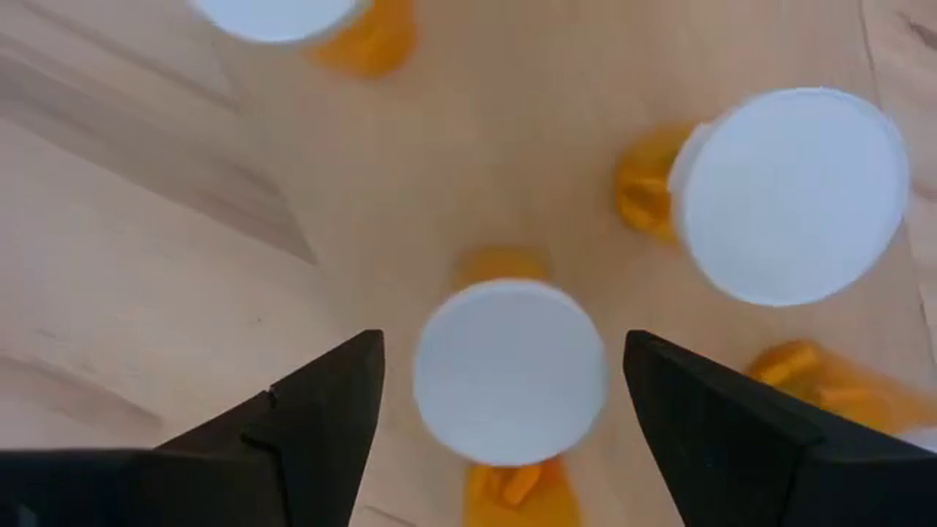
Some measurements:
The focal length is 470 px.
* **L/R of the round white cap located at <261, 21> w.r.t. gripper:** left
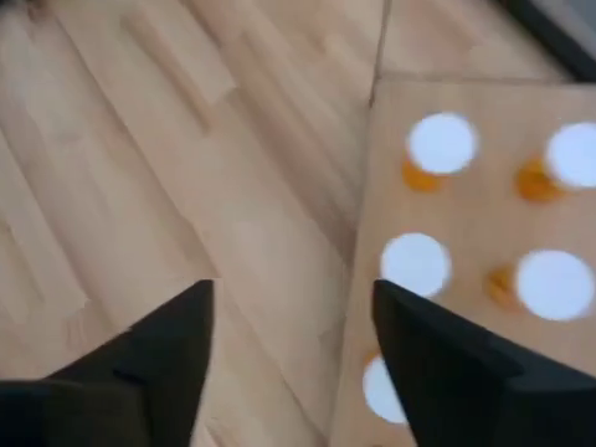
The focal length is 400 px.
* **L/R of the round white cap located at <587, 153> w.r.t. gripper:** right
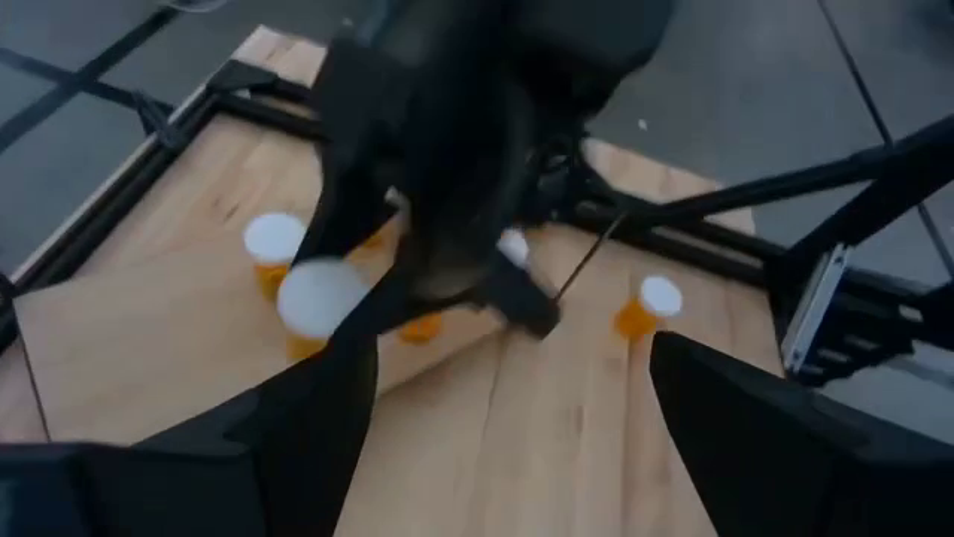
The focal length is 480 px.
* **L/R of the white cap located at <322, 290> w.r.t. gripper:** left
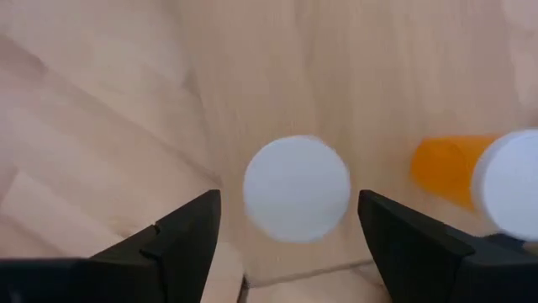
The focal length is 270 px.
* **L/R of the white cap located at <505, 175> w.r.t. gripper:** right
